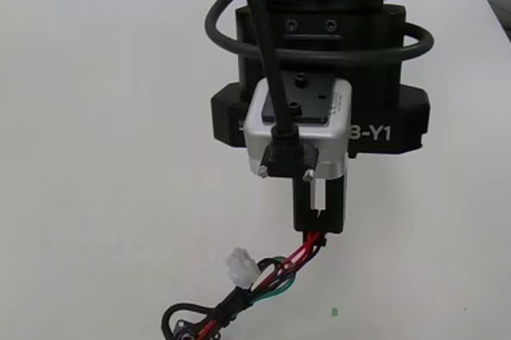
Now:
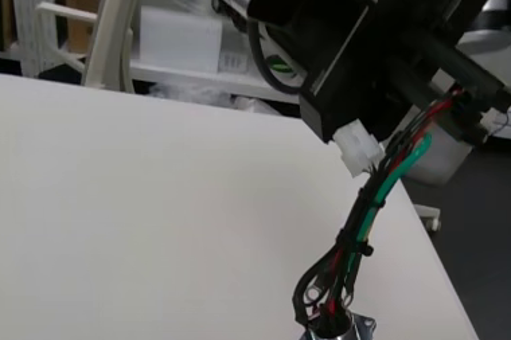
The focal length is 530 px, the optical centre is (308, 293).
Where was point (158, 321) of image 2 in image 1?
[232, 204]
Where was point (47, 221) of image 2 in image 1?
[108, 102]
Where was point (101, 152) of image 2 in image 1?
[156, 20]
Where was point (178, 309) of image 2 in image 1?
[253, 190]
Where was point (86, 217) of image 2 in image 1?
[148, 95]
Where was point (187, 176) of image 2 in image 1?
hidden
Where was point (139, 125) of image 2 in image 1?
out of view
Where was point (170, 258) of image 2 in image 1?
hidden
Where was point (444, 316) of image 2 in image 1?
out of view
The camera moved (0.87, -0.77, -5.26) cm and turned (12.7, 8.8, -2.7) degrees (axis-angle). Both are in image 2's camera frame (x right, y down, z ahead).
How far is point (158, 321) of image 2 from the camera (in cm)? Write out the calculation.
Match in image 1: (232, 204)
Lens distortion: small
Without the rotation = (232, 204) rotated by (-12.7, -8.8, 2.7) degrees = (149, 316)
Parallax in x = 149 - 158 = -9 px, too small to triangulate
Estimated depth: about 54.3 cm
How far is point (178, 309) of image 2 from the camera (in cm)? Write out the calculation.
Match in image 1: (253, 190)
Lens distortion: small
Without the rotation = (253, 190) rotated by (-12.7, -8.8, 2.7) degrees = (173, 303)
Parallax in y = 303 - 309 = -6 px, too small to triangulate
Estimated depth: about 56.1 cm
